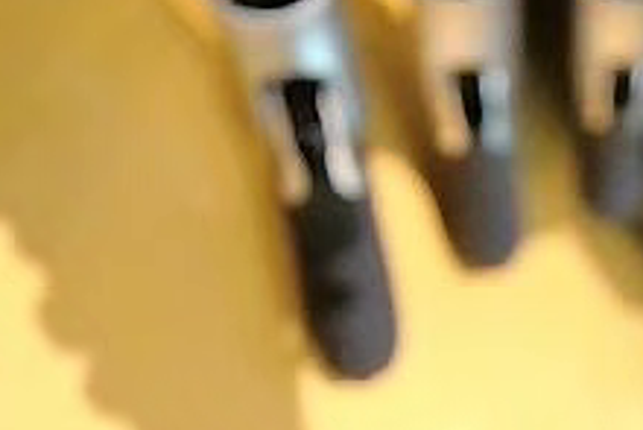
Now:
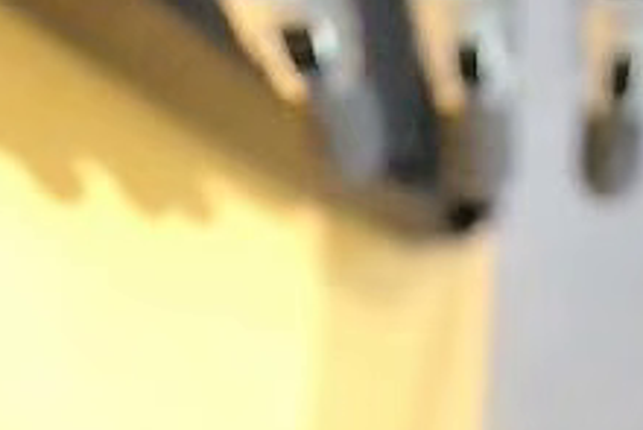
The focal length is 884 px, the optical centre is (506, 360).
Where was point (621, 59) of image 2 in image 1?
on the gripper
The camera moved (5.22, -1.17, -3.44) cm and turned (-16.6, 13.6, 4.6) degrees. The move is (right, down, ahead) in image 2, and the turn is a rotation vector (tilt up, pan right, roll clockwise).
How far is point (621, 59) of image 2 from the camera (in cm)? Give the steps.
Same point in image 1: it moves with the camera, so can't triangulate
Depth by eye ≈ 14.6 cm
